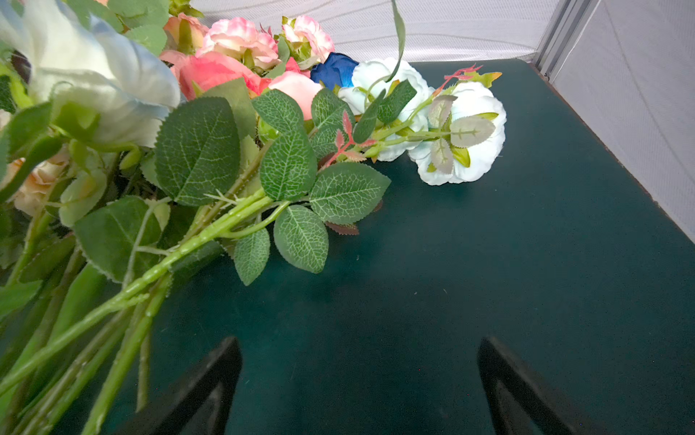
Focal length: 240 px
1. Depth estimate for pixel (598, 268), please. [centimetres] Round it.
Around 19 cm
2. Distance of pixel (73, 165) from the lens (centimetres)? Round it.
Around 13 cm
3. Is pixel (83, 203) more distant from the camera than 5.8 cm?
Yep
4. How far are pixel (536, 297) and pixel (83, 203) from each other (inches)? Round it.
Around 11 in
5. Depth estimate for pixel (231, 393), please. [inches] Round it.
Around 4 in
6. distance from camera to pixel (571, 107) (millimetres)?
Around 318 mm
